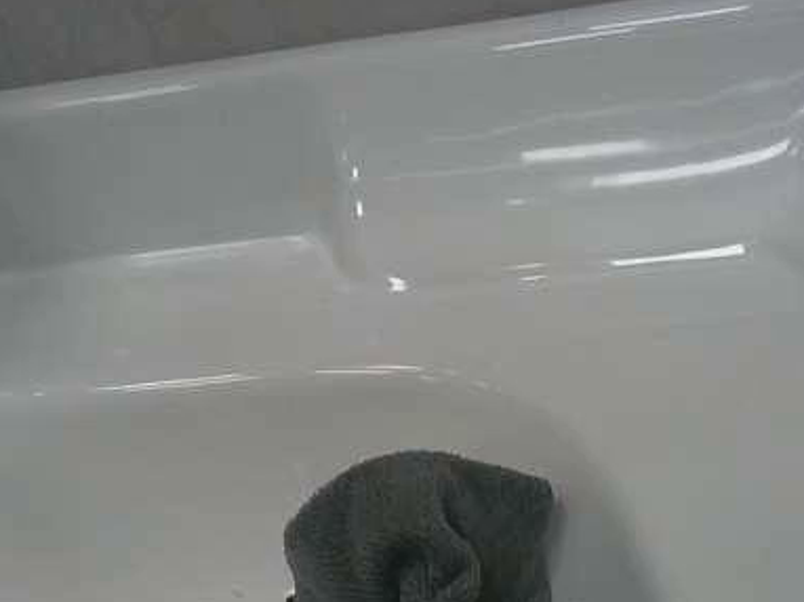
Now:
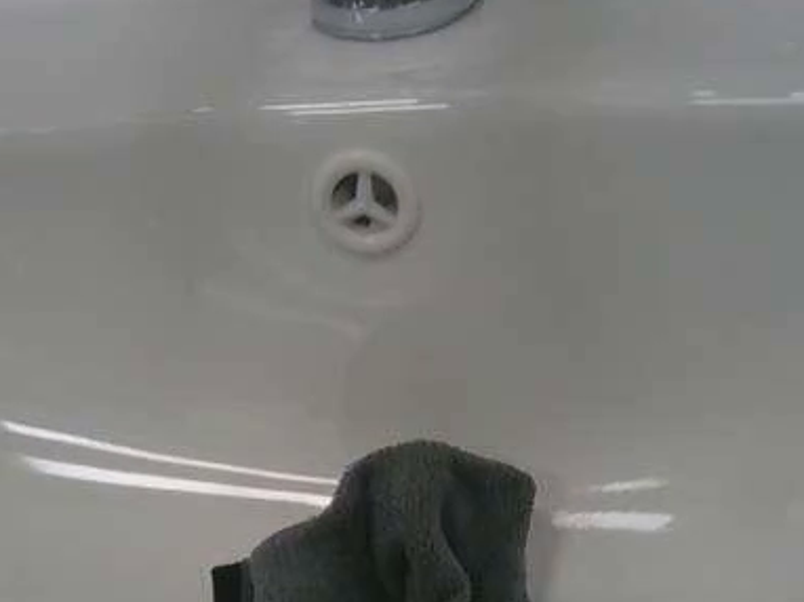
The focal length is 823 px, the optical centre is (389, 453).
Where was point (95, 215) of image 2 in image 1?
out of view
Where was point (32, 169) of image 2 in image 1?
out of view
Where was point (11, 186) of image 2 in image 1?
out of view
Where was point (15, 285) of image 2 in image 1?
out of view
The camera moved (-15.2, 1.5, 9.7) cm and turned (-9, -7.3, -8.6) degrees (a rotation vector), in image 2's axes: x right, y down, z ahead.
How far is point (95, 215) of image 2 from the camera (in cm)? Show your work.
Same point in image 1: out of view, so can't triangulate
Estimated depth ≈ 25.3 cm
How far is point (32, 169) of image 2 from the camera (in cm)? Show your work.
Same point in image 1: out of view, so can't triangulate
Estimated depth ≈ 24.5 cm
